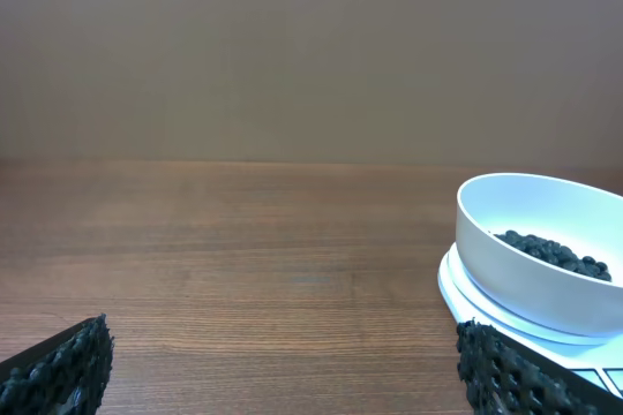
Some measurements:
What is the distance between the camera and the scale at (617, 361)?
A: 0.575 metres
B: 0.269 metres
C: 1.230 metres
B: 0.269 metres

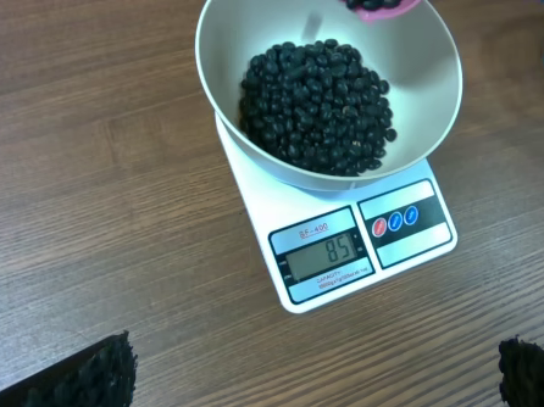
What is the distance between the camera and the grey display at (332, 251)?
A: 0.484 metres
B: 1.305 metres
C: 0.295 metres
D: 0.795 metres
C: 0.295 metres

